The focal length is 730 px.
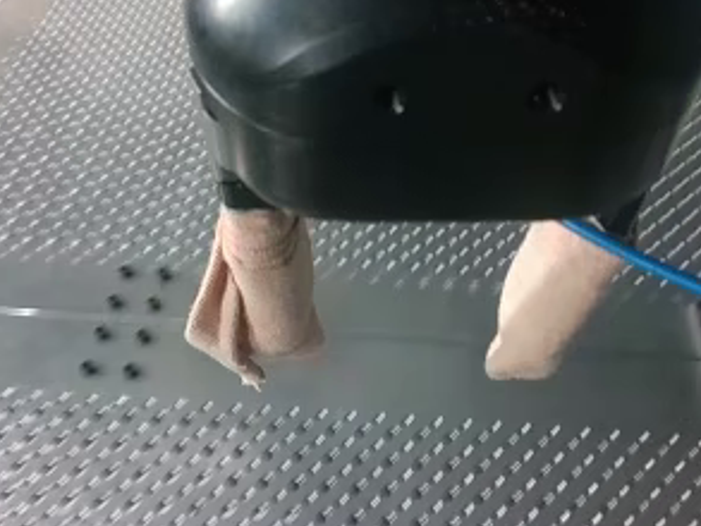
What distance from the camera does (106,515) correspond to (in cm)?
45.6

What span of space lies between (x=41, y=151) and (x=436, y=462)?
466 mm

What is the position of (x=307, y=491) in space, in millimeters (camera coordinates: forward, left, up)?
(467, 28, -148)

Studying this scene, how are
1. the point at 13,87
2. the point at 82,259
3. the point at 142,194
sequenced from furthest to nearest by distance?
the point at 13,87, the point at 142,194, the point at 82,259

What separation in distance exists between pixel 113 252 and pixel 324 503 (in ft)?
0.920

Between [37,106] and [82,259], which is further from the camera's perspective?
[37,106]

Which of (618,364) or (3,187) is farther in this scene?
(3,187)

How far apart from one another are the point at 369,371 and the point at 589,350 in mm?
167

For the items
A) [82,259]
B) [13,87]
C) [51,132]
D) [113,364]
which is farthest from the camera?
[13,87]

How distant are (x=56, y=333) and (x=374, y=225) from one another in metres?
0.267

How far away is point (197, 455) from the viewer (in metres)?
0.483

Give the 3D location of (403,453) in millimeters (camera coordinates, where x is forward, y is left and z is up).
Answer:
(485, -35, -128)

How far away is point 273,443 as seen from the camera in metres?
0.490

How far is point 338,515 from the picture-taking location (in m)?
0.457

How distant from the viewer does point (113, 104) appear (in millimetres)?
738

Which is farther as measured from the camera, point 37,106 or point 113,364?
point 37,106

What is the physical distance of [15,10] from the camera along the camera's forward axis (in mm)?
849

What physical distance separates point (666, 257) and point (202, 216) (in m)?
0.395

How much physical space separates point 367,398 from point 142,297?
19.7 cm

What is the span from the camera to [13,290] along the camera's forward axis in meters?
0.577

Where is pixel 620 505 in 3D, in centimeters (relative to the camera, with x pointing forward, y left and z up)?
(46.1, -17.4, -15.7)

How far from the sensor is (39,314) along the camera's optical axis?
0.563 m

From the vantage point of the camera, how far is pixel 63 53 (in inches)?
31.27
